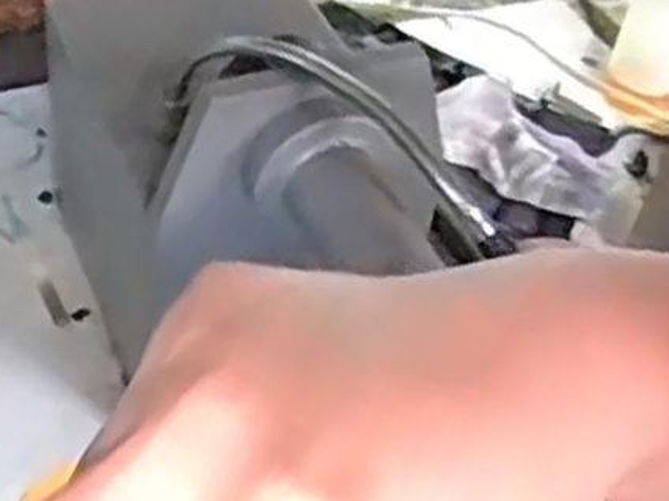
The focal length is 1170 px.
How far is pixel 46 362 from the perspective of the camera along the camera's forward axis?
890 millimetres

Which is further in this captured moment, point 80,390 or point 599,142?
point 599,142

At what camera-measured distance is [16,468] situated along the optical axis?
2.682ft

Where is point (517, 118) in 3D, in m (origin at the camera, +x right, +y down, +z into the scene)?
(0.167, -0.121, 1.080)

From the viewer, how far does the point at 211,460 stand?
0.208 metres

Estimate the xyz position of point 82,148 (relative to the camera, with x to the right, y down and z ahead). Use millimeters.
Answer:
(-186, -75, 855)

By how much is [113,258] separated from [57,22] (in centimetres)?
18.0

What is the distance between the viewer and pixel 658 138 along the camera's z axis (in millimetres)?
1157

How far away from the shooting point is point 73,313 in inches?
36.55

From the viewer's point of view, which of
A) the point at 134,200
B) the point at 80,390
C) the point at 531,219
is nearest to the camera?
the point at 134,200

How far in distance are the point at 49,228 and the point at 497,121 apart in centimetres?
41.1

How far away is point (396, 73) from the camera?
0.680 meters

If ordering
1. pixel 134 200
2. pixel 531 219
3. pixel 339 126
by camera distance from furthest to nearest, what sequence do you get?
pixel 531 219 > pixel 134 200 > pixel 339 126

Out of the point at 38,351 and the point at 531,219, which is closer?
the point at 38,351

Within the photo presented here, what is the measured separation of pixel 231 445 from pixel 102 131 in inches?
24.49

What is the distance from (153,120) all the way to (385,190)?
0.195m

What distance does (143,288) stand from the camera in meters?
0.820

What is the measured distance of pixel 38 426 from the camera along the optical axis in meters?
0.843

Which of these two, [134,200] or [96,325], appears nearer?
[134,200]

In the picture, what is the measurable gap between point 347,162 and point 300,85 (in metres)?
0.050

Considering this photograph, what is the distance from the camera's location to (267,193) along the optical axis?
2.197 feet

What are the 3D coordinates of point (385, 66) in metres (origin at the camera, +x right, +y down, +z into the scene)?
(0.030, -0.106, 0.678)

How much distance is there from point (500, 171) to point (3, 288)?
0.446 meters
